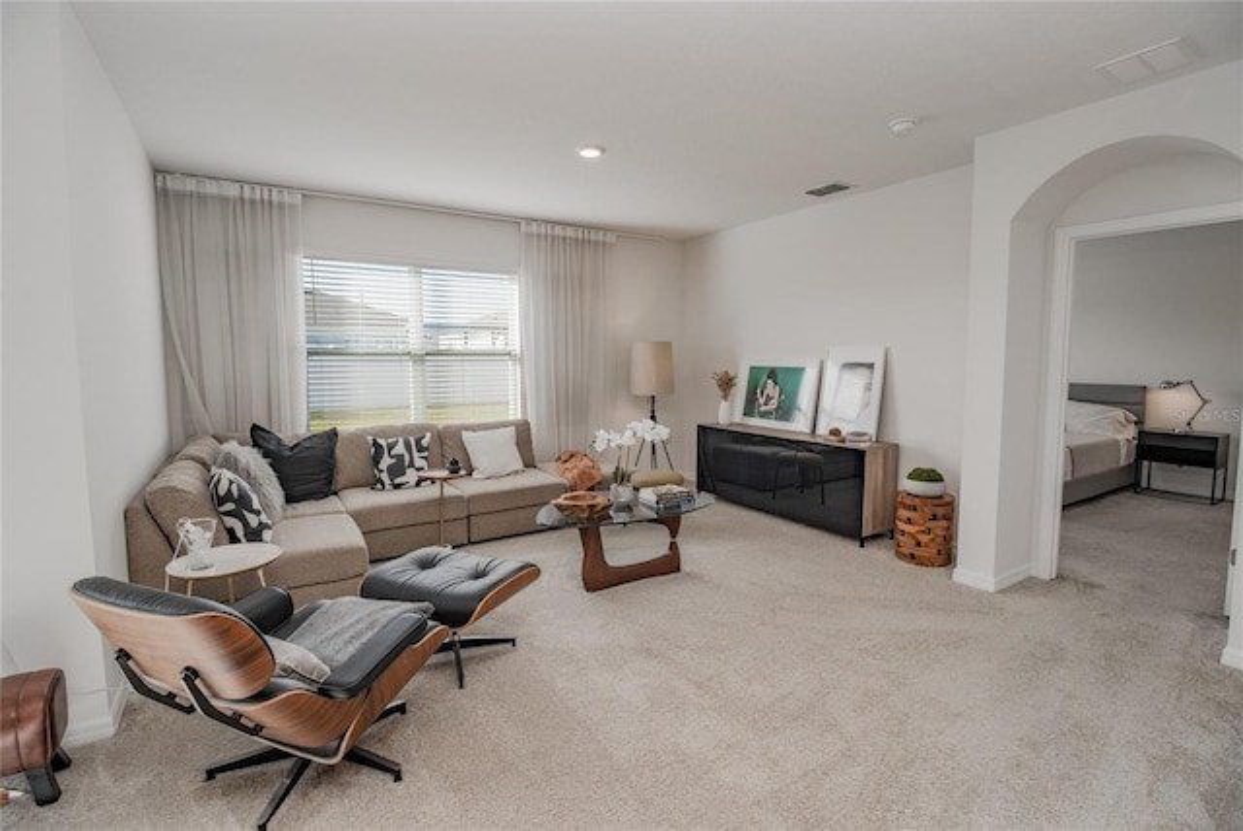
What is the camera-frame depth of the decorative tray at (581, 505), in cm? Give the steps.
Edge pixels: (551, 504), (610, 504)
Real size across the view: about 33.4 cm
Apparent size = 610 - 551 = 59 px
Focal length: about 630 px
Depth = focal length * real size / apparent size = 630 * 33.4 / 59 = 356.6 cm
